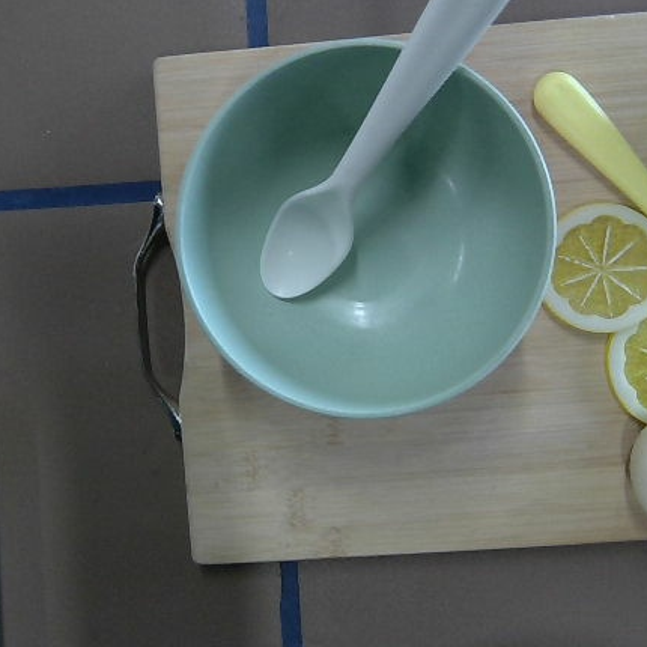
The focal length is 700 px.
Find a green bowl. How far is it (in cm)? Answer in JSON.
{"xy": [434, 297], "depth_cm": 28.9}
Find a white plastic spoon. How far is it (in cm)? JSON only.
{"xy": [310, 232], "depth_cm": 28.7}
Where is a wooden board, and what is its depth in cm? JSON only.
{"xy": [513, 465], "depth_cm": 32.1}
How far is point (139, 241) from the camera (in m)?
0.341
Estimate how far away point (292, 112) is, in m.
0.273
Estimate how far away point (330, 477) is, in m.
0.324
